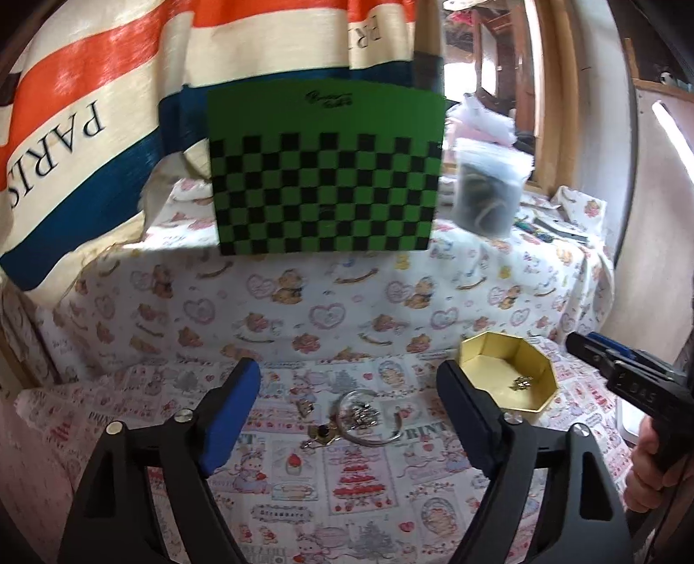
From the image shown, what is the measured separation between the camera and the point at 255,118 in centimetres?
14.8

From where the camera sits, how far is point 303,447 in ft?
0.641

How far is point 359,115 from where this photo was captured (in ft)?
0.517

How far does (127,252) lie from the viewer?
204mm

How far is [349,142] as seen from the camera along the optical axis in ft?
0.548

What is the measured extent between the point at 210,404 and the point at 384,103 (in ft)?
0.641

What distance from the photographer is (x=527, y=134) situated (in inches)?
17.57

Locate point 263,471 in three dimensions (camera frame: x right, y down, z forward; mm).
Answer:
(-67, 151, 168)

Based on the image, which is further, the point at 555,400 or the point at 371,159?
the point at 555,400

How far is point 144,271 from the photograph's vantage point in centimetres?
21.0

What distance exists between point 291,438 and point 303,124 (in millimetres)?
246

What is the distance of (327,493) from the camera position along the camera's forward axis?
15.9 centimetres

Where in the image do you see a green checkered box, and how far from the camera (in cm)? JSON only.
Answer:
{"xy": [321, 173], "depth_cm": 17.6}

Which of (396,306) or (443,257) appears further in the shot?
(396,306)

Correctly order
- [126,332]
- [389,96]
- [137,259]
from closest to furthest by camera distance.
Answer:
[389,96] → [137,259] → [126,332]

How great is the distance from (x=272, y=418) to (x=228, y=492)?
0.276 ft

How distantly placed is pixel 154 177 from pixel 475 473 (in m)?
0.352

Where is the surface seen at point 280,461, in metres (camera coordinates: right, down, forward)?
(-0.054, 0.146, 0.179)
